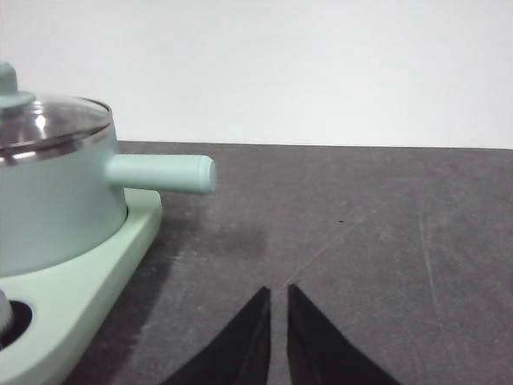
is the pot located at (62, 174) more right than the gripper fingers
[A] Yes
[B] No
B

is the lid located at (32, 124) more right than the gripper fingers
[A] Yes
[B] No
B

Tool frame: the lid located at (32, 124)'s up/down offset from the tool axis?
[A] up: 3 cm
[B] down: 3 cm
A

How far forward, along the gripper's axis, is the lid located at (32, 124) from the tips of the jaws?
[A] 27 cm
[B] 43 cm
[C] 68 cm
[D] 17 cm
D

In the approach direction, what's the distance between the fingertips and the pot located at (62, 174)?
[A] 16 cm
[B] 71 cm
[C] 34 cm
A

